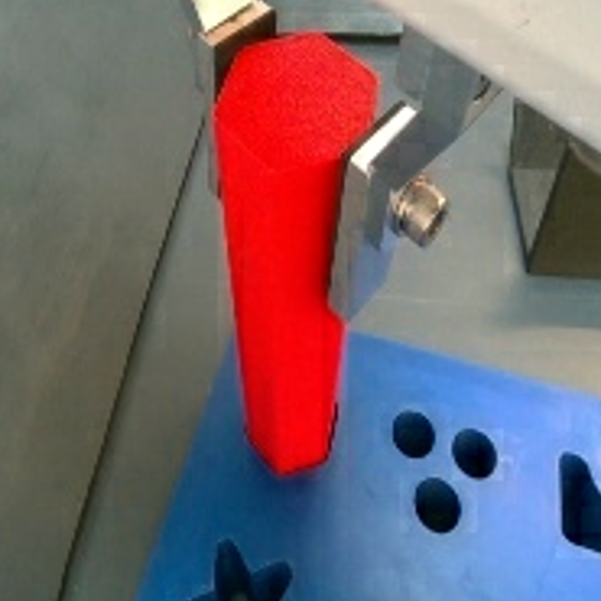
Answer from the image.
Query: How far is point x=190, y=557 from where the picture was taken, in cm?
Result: roughly 20.3 cm
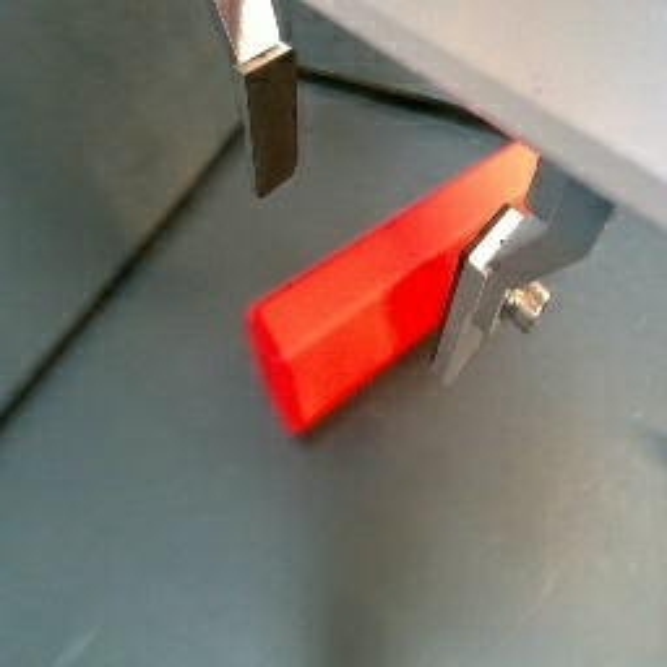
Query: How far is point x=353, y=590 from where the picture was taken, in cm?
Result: roughly 13.0 cm
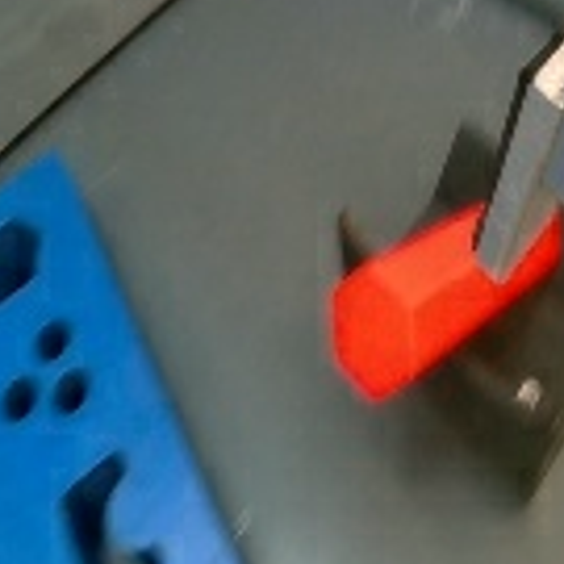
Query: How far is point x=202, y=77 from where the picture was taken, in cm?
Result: roughly 47.4 cm
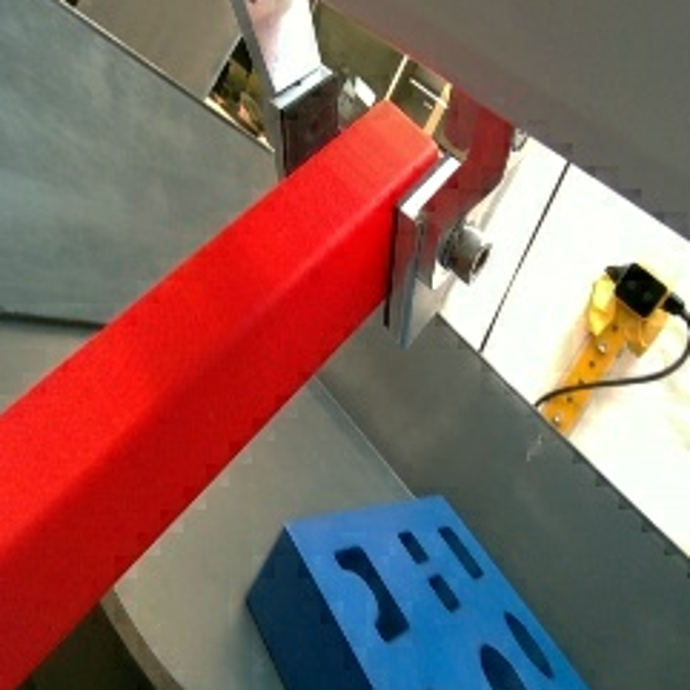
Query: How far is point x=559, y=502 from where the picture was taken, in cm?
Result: roughly 48.8 cm
